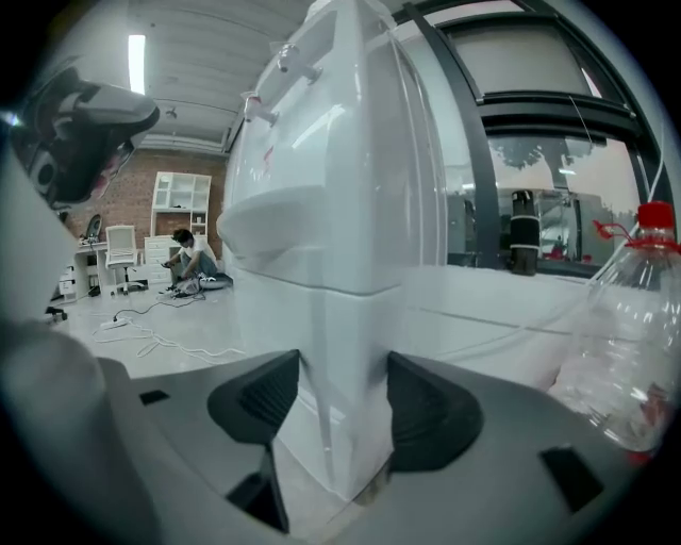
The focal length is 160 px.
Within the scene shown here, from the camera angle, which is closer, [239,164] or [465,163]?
[239,164]

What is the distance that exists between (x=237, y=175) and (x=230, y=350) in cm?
72.7

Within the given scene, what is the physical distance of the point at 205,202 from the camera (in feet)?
7.308

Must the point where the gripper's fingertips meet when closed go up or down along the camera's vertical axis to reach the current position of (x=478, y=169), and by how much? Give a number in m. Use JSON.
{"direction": "up", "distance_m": 0.414}

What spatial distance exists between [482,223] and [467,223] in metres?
0.116

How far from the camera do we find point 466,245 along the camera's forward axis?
524 millimetres

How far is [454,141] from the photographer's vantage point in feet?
1.615

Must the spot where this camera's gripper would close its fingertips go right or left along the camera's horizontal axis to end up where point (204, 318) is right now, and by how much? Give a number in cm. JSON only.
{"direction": "left", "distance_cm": 94.7}

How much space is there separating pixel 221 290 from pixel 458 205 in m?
2.381

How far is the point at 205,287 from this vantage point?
62.05 inches

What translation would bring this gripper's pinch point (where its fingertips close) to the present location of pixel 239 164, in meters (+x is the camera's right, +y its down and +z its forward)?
(-0.172, -0.243, 0.112)

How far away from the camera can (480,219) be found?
1.402 ft

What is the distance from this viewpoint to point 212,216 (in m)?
2.429

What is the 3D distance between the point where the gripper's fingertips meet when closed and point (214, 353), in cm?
78.4

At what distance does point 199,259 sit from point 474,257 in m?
2.595

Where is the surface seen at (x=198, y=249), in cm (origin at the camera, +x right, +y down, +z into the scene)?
(-190.8, -31.1, 167.8)

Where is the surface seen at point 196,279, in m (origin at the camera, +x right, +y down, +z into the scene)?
(-1.699, 0.073, 1.471)

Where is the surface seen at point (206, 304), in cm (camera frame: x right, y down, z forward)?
(-120.2, 28.2, 115.1)

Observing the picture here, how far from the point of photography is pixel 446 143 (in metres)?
0.520

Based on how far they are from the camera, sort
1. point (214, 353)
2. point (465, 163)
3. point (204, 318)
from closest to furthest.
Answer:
point (465, 163) → point (214, 353) → point (204, 318)

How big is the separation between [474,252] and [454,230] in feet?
0.543

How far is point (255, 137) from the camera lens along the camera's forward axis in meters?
0.211

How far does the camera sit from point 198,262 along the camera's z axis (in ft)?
5.316

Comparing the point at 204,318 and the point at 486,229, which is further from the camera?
the point at 204,318

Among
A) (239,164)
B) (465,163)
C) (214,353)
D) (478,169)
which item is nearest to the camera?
(239,164)

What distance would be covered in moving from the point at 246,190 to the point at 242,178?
0.049 metres
